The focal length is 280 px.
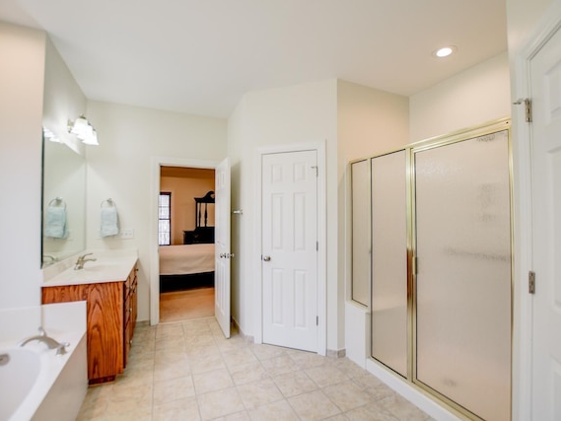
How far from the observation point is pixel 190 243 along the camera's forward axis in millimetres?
7349

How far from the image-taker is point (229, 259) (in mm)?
3092

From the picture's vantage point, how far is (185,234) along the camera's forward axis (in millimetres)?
7480

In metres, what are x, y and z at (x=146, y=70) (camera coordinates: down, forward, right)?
(-1.32, 2.66, -1.26)

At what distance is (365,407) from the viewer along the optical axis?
1964 millimetres

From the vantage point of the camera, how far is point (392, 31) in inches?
80.1

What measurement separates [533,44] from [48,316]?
10.8 ft

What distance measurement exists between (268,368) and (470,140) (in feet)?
7.89

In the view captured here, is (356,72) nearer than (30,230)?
No

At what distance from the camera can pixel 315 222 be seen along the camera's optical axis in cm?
279

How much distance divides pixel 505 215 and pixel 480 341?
30.0 inches

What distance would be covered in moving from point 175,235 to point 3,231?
604cm

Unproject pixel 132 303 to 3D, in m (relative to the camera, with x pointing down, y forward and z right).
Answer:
(0.98, 2.97, -1.55)

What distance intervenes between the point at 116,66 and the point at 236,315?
2.97 metres

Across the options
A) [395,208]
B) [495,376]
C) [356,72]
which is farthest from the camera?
[356,72]

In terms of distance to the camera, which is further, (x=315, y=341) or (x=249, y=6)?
(x=315, y=341)

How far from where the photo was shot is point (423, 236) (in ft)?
6.51

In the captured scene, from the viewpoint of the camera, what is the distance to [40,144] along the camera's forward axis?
2093 mm

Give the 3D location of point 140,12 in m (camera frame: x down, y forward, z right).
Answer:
(-1.33, 1.90, -0.94)

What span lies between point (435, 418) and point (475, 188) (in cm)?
155

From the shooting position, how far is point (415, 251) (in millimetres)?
2038

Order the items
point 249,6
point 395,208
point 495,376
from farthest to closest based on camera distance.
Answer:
point 395,208 → point 249,6 → point 495,376

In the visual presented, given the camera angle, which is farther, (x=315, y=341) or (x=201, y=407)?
(x=315, y=341)
